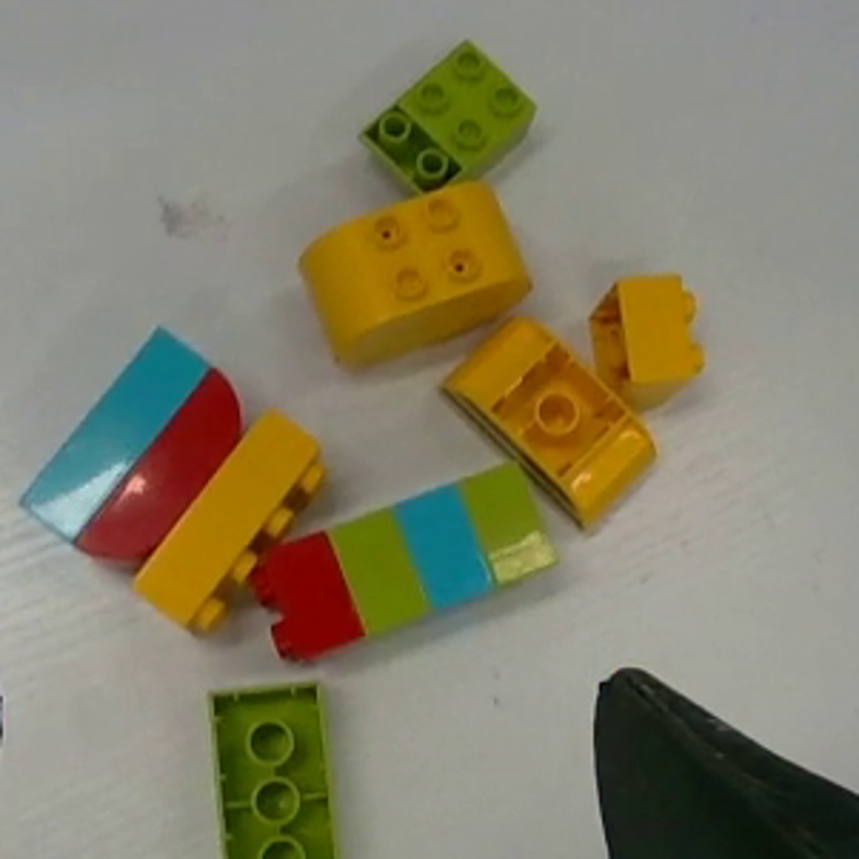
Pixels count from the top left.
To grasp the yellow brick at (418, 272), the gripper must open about 5.9 cm.
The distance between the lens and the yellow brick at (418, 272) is 30.6 cm.
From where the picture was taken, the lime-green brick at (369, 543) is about 30.4 cm away.
